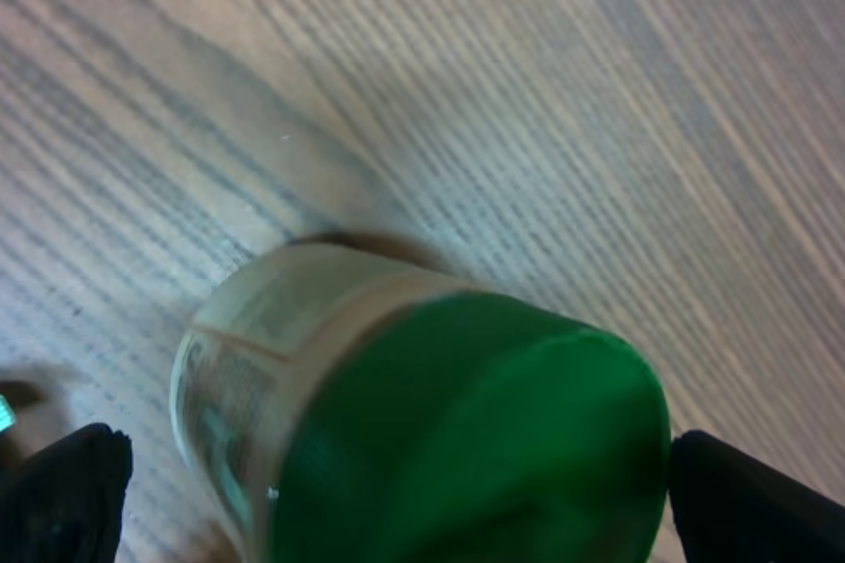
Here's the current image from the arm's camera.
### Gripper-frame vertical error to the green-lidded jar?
2.1 cm up

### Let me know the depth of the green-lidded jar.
Around 7.3 cm

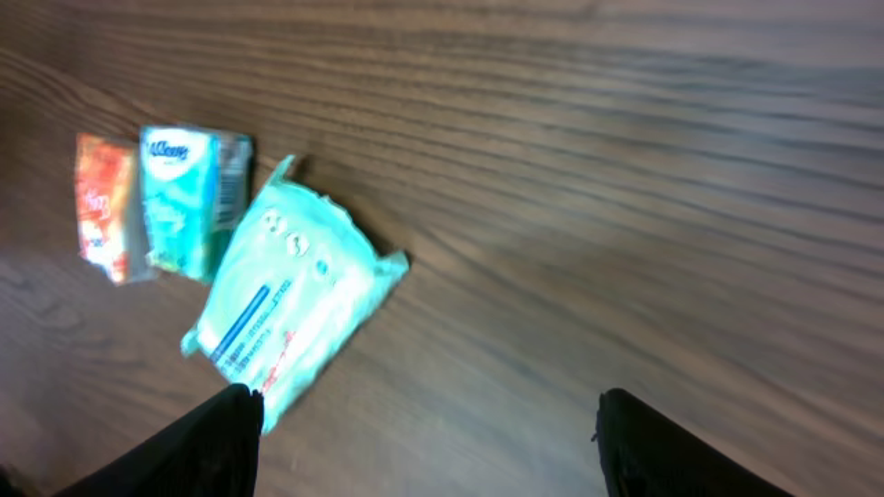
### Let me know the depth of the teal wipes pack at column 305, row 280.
Around 20.3 cm

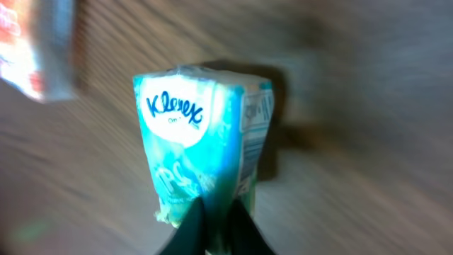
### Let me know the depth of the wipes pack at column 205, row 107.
Around 7.9 cm

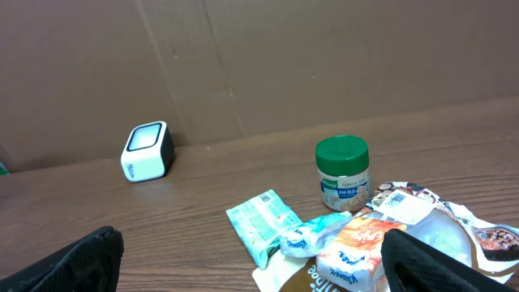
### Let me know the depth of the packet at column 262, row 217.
Around 34.4 cm

